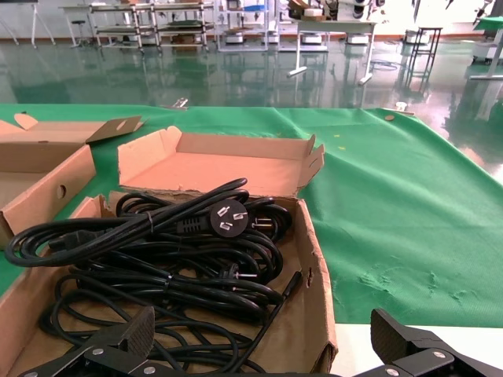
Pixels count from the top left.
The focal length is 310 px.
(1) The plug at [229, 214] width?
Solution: 0.037 m
